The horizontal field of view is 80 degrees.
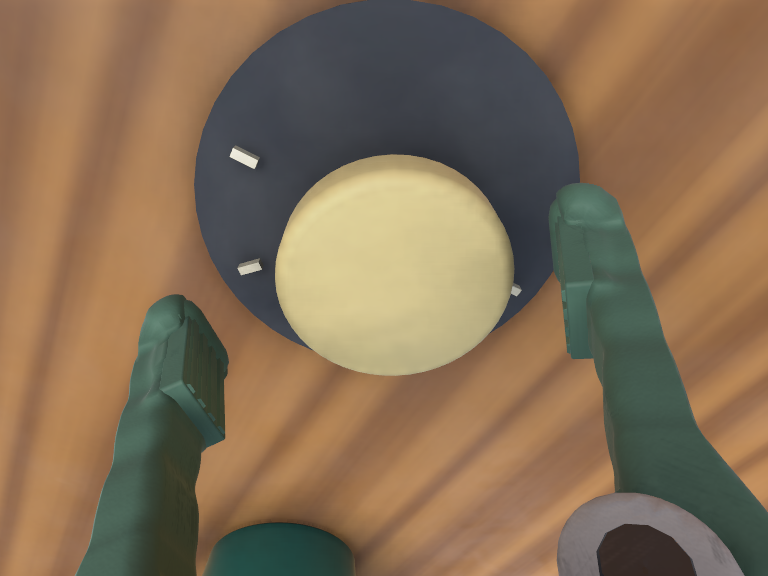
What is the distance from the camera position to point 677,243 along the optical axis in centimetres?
18.3

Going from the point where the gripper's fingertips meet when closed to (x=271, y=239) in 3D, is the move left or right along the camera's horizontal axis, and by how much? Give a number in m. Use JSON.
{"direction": "left", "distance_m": 0.037}

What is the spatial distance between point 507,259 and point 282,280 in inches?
2.35

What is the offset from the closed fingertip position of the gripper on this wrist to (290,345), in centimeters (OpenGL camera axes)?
(-3.9, -2.7, -7.0)

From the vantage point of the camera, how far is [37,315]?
192 mm

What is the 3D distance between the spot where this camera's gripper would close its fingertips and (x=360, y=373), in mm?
91

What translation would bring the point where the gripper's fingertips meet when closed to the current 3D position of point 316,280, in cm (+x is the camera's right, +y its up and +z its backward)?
(-1.5, 0.0, 1.4)

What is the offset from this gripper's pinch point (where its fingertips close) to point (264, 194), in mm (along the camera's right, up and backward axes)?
(-37, 29, -17)

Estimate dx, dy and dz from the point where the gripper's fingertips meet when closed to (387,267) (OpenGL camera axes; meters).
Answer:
(0.004, 0.004, 0.015)

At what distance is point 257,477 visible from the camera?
25.5 centimetres

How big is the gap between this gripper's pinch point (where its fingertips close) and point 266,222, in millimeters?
48

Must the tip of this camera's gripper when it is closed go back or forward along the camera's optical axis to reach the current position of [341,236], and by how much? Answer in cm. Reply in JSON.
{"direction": "back", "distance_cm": 2.1}

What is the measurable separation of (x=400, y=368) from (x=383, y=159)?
62 millimetres

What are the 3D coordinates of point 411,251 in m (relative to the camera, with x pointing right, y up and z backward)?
(0.007, 0.009, -0.118)

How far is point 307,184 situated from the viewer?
5.94 inches

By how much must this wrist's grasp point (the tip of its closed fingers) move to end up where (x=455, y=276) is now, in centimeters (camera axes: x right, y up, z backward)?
(2.2, 0.1, 1.3)

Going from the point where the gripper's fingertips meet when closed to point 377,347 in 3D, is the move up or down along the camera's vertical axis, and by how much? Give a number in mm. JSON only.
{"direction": "down", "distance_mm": 19}

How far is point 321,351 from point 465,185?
0.205 ft

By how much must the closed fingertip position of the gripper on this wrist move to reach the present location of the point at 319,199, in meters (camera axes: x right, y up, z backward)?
(-0.013, 0.020, 0.024)

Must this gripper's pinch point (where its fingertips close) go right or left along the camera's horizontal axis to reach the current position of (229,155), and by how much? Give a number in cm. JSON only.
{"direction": "left", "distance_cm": 4.6}
